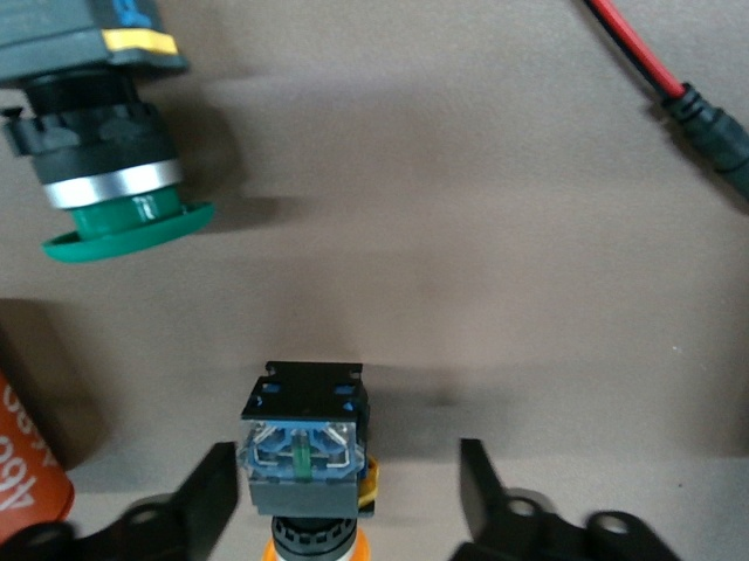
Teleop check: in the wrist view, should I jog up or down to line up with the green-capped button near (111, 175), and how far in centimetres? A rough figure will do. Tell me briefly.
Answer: About 9 centimeters up.
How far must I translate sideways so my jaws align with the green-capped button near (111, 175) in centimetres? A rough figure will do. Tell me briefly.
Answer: 5 centimeters to the left, approximately.
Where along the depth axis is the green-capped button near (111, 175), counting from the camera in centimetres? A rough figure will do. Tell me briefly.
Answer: 10 centimeters.
